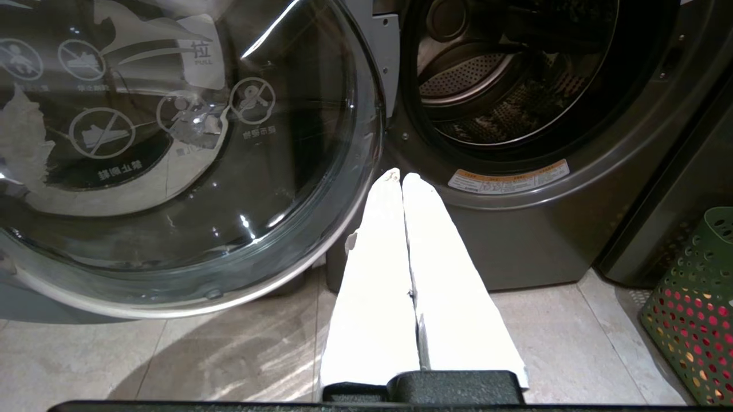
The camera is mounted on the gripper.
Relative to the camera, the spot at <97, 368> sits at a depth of 74.6 centimeters.
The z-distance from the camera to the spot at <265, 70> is 53.4 centimeters.
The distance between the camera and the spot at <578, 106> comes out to 73.1 centimeters.
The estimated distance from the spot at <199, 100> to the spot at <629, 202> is 83.4 centimeters.
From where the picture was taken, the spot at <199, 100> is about 53.1 centimeters away.
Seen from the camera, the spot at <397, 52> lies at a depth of 47.5 centimeters.
